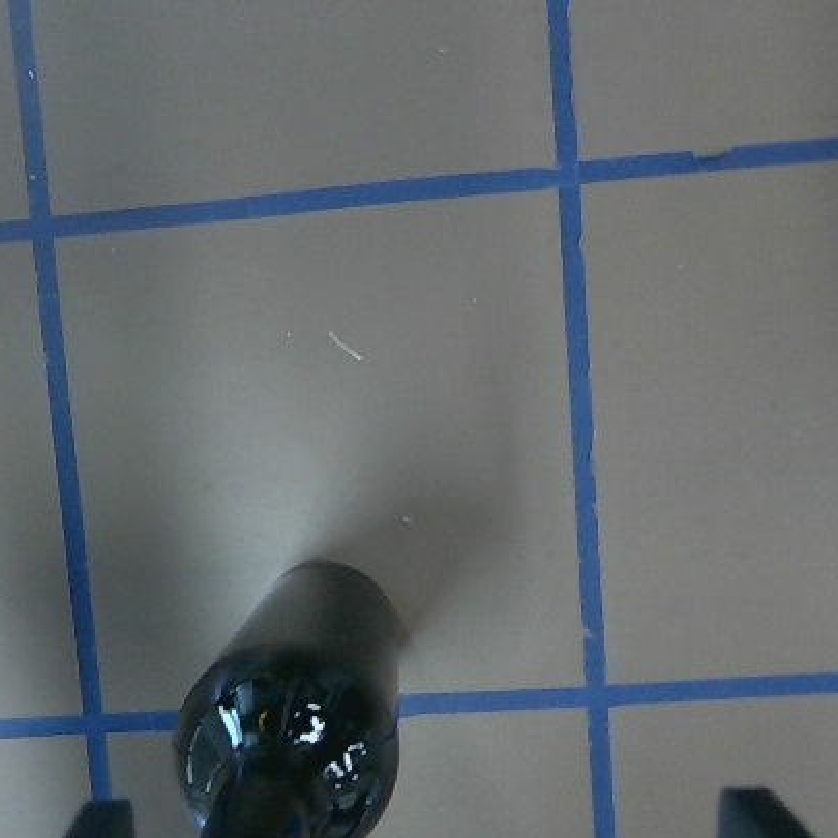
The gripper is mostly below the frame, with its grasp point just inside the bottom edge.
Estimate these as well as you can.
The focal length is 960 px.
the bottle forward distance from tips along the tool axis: 12 centimeters.
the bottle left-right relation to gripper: Left.
